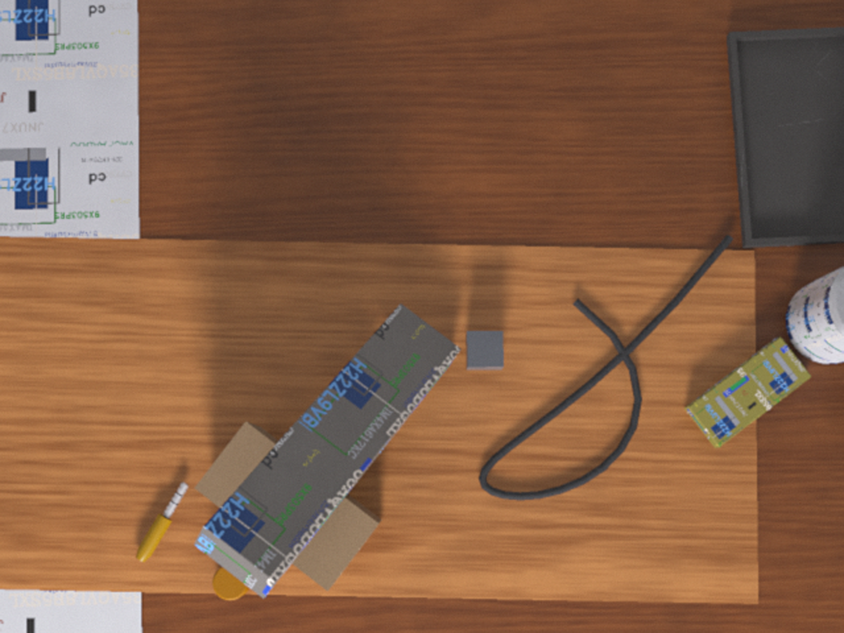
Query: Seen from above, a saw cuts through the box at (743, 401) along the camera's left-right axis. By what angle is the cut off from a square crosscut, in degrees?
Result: 51
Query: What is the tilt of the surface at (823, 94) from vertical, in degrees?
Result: 90
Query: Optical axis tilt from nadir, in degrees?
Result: 7
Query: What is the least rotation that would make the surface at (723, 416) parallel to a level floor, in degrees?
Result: 0
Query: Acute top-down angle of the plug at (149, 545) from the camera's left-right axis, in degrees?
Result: 60
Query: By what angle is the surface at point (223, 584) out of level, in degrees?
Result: 0
